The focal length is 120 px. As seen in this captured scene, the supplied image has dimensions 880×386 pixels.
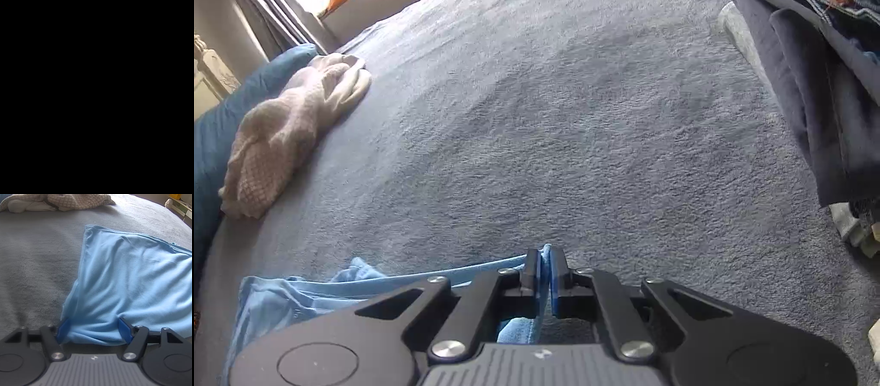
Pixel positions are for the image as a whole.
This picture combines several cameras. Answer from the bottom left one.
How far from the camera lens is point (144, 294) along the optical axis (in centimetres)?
19.3

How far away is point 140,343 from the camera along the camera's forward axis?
72mm

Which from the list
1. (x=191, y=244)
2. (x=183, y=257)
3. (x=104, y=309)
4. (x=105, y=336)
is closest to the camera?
(x=105, y=336)

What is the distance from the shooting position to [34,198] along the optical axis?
1.031ft

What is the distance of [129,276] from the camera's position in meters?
0.210

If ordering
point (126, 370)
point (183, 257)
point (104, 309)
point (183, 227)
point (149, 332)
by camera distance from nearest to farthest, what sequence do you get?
point (126, 370) → point (149, 332) → point (104, 309) → point (183, 257) → point (183, 227)

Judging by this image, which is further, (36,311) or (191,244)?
(191,244)

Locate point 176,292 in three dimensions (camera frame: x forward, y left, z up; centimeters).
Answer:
(21.1, -16.5, -0.6)

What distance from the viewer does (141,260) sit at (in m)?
0.241

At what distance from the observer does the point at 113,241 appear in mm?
248

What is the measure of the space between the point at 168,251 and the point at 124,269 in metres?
0.198

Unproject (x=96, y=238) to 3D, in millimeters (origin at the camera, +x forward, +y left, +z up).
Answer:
(259, -1, 117)

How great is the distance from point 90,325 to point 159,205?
1.282 meters

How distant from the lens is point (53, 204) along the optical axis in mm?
327

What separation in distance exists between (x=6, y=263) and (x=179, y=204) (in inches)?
82.12

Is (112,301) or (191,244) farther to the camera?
(191,244)

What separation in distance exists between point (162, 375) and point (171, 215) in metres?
1.119

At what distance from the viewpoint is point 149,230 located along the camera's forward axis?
14.18 inches

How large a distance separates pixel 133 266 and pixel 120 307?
9.6cm

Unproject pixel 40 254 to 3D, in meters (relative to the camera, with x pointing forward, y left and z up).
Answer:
(0.212, 0.106, 0.068)

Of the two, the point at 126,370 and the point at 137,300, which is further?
the point at 137,300

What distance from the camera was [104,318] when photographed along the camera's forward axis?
6.32 inches

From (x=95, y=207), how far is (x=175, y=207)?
171.9cm
